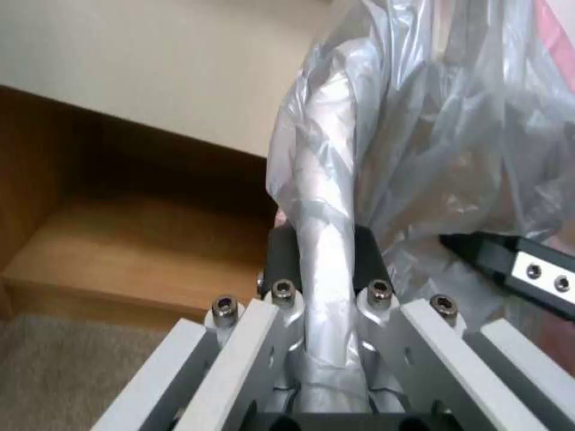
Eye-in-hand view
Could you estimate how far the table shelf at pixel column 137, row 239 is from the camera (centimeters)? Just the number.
48.5
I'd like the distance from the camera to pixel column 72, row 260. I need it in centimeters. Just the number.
42.7
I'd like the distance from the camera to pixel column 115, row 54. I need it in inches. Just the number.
10.6
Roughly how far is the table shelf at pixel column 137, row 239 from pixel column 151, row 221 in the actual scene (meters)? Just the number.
0.042
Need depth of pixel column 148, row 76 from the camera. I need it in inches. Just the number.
11.0
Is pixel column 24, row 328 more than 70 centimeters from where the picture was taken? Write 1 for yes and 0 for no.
0
